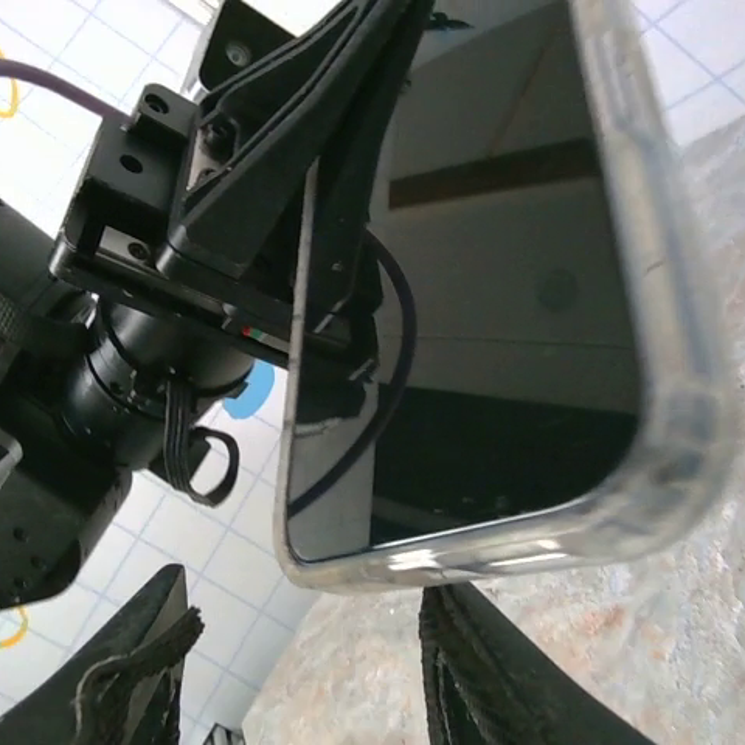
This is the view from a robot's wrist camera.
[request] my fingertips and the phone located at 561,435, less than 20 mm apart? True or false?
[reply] false
